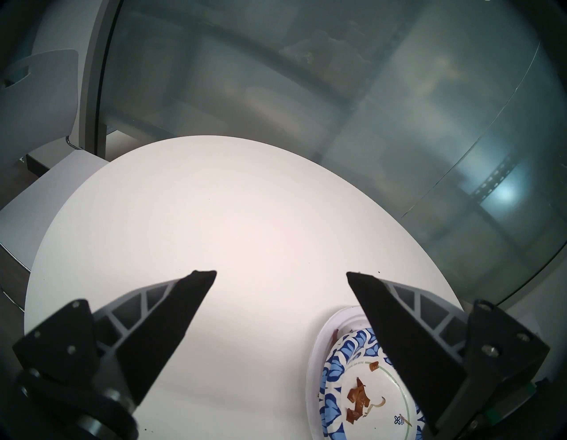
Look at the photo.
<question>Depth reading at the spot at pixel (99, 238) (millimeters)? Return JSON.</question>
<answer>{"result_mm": 227}</answer>
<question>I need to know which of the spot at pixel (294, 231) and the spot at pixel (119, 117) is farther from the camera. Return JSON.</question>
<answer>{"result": "spot at pixel (119, 117)"}</answer>
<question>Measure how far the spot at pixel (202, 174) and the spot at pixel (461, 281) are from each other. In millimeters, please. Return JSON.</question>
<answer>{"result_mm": 1554}</answer>
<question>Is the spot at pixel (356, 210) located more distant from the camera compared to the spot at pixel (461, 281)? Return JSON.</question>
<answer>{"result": false}</answer>
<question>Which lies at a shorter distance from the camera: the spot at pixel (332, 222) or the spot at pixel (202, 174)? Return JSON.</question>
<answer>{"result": "spot at pixel (202, 174)"}</answer>
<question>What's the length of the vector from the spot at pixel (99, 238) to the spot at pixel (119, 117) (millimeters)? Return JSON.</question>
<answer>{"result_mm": 832}</answer>
